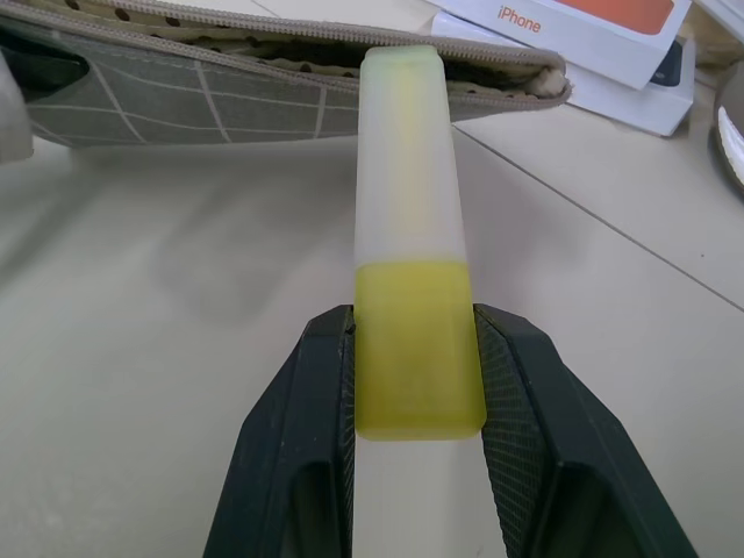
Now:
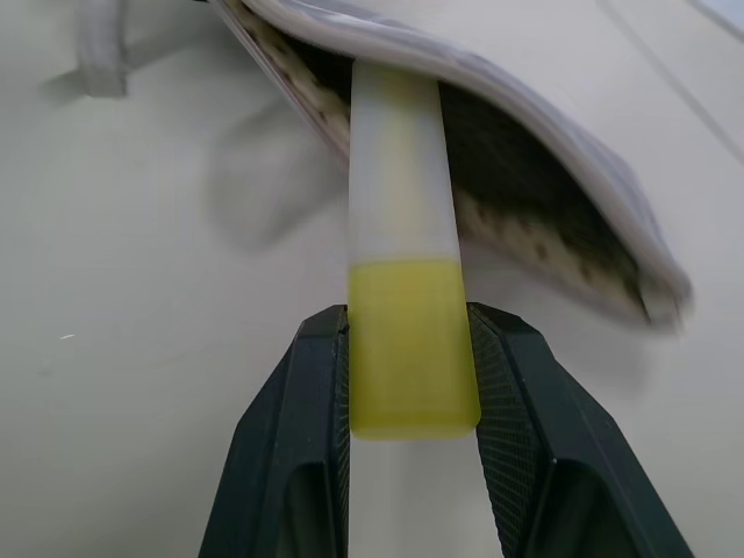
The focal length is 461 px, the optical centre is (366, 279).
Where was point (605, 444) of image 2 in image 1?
on the gripper
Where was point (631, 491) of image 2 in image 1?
on the gripper
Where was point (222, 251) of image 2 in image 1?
[70, 441]
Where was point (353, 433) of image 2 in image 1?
on the gripper
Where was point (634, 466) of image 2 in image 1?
on the gripper
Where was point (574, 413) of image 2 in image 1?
on the gripper
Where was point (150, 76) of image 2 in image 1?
out of view
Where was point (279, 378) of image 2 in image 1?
on the gripper
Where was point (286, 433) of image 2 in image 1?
on the gripper
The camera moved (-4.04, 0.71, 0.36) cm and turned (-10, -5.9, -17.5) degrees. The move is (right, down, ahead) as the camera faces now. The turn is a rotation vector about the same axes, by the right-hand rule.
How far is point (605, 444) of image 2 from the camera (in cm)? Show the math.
Match in image 1: it moves with the camera, so can't triangulate
Depth: about 6.0 cm
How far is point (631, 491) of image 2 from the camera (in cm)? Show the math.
Match in image 1: it moves with the camera, so can't triangulate
Depth: about 5.6 cm
